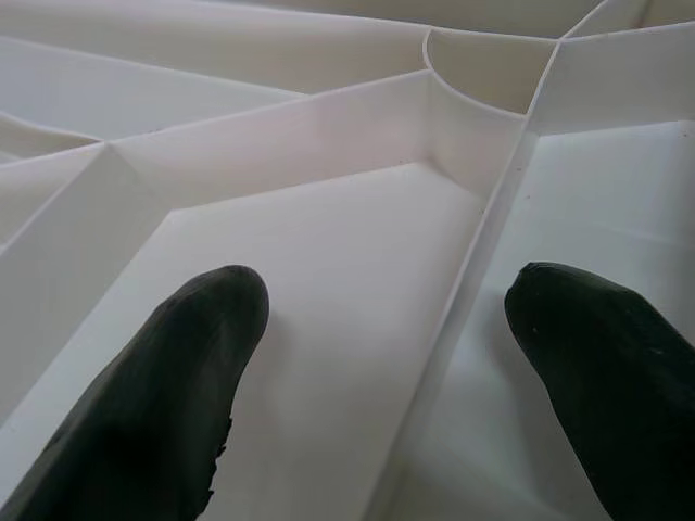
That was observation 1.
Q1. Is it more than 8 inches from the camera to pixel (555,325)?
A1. no

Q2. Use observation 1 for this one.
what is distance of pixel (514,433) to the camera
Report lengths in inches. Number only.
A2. 3.5

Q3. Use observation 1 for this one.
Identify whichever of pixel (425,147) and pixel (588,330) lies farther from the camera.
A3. pixel (425,147)

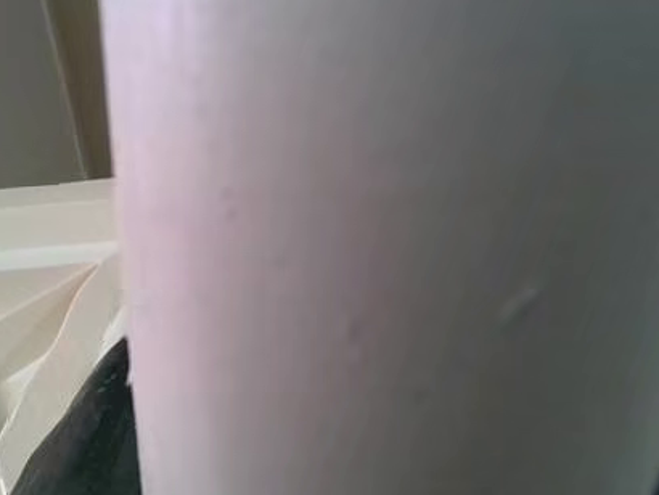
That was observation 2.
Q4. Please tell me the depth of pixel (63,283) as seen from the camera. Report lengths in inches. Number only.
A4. 13.9

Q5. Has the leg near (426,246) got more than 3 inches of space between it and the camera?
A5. no

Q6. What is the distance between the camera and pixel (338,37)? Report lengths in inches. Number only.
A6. 1.6

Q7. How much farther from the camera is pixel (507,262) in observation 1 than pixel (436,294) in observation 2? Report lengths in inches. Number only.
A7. 2.6

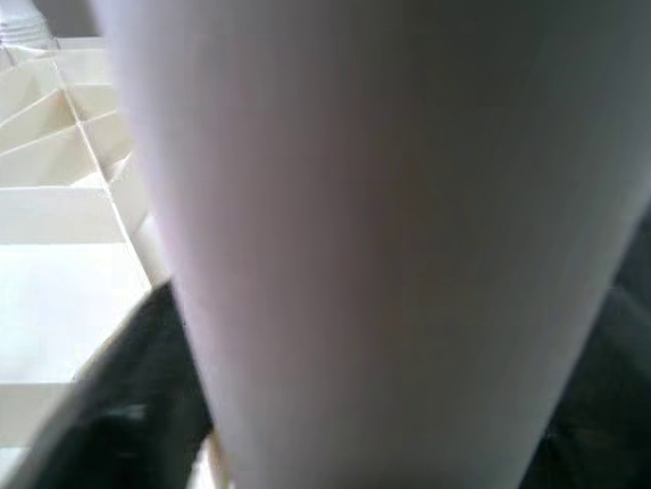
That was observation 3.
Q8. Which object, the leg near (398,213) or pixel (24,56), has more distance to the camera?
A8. pixel (24,56)

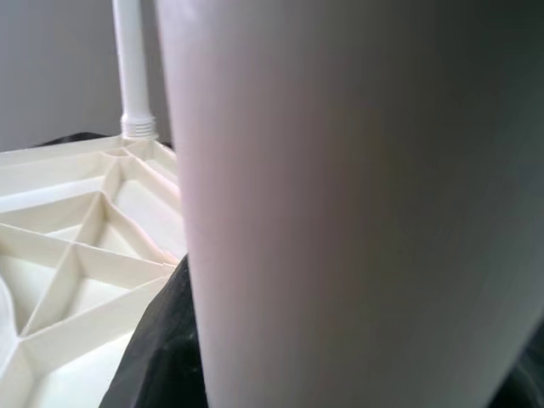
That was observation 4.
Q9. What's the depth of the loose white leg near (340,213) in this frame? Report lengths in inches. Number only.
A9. 2.1

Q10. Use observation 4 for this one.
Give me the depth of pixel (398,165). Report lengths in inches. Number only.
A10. 1.9

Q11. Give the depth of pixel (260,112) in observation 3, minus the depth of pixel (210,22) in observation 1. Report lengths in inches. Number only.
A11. -5.7

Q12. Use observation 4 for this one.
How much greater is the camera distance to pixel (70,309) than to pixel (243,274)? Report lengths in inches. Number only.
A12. 6.7

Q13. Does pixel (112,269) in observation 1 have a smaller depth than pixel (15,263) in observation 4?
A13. yes

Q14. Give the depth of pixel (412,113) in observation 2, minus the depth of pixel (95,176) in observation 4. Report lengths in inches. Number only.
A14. -14.1

